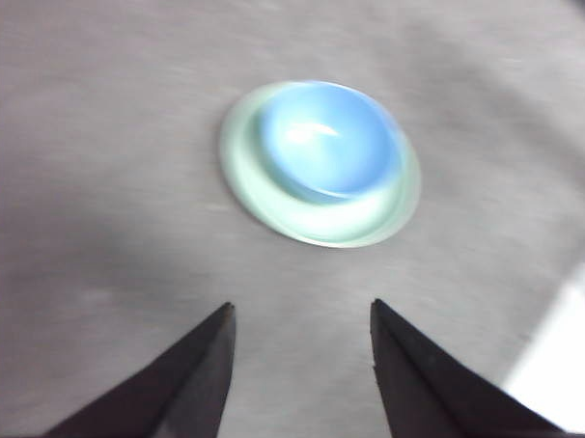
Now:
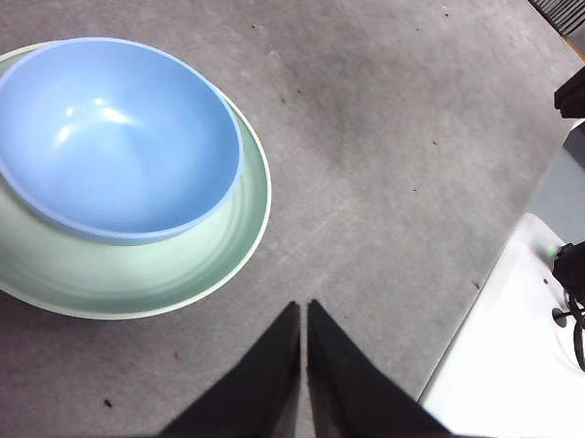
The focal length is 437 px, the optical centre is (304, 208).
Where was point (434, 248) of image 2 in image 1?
[489, 305]
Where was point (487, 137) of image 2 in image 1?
[553, 191]
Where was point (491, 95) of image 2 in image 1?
[560, 147]
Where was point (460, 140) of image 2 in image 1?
[523, 196]
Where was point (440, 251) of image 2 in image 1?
[494, 308]
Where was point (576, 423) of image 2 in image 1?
out of view
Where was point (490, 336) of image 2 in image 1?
[542, 391]
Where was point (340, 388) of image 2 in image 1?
on the gripper
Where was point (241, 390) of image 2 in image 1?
on the gripper
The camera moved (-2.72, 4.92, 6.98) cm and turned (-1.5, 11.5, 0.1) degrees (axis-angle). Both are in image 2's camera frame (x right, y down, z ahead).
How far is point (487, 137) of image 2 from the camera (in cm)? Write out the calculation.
In image 1: (553, 191)
Lens distortion: small
Corrected for the turn = (553, 191) rotated by (1.5, -11.5, -0.1) degrees = (448, 181)
Disparity in y = 181 - 137 = 44 px
Pixels from centre = 181 - 208 = -27 px
Depth = (focal length × move down - pixels from centre × move ahead) / disparity = (437 × 4.92 - (-27) × 6.98) / 44 = (2150.04 - (-188.46)) / 44 = 2338.5 / 44 = 53.1 cm
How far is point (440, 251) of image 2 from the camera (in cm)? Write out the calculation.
In image 1: (494, 308)
Lens distortion: small
Corrected for the turn = (494, 308) rotated by (1.5, -11.5, -0.1) degrees = (396, 290)
Disparity in x = 396 - 440 = -44 px
Pixels from centre = 396 - 304 = 92 px
Depth = (focal length × move right - pixels from centre × move ahead) / disparity = (437 × (-2.72) - 92 × 6.98) / (-44) = (-1188.64 - 642.16) / (-44) = -1830.8 / (-44) = 41.6 cm
